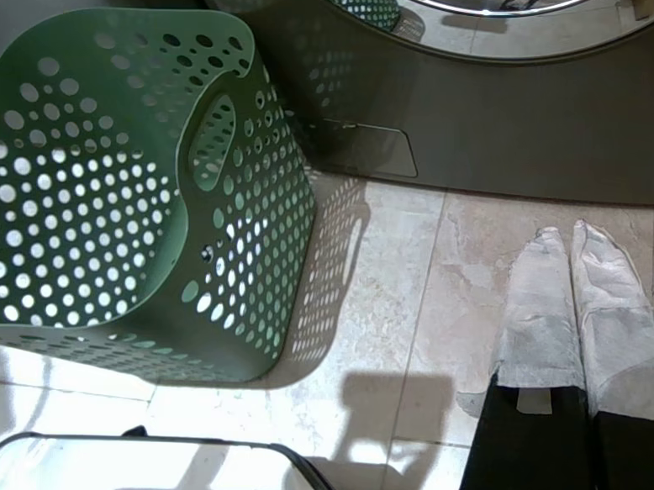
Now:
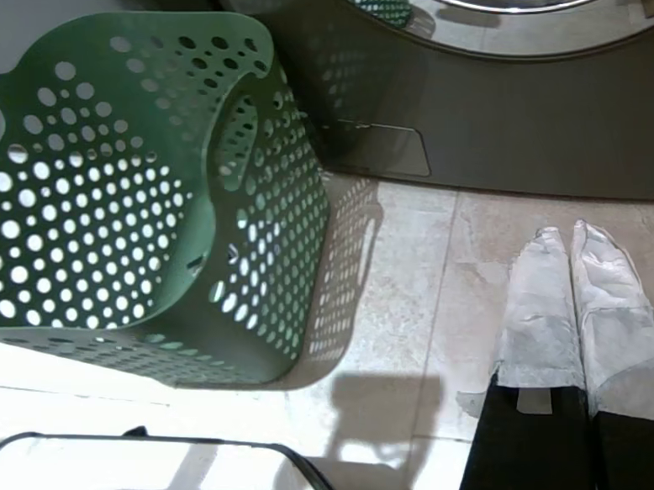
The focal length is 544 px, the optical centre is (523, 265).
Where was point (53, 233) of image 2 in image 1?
[33, 228]
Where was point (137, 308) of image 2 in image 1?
[120, 305]
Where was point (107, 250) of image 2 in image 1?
[90, 246]
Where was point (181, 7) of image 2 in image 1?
[167, 4]
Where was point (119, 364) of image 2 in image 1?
[96, 361]
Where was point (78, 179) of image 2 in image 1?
[61, 175]
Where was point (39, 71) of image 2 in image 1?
[22, 67]
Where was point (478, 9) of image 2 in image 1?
[465, 12]
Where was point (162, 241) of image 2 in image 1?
[148, 238]
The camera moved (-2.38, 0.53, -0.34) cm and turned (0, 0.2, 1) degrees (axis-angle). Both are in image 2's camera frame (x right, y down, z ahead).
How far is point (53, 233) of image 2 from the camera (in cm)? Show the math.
Same point in image 1: (33, 228)
Lens distortion: too large to triangulate
Depth ≈ 60.5 cm
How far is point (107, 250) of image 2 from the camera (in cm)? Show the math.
Same point in image 1: (90, 246)
Lens distortion: too large to triangulate
Depth ≈ 67.9 cm
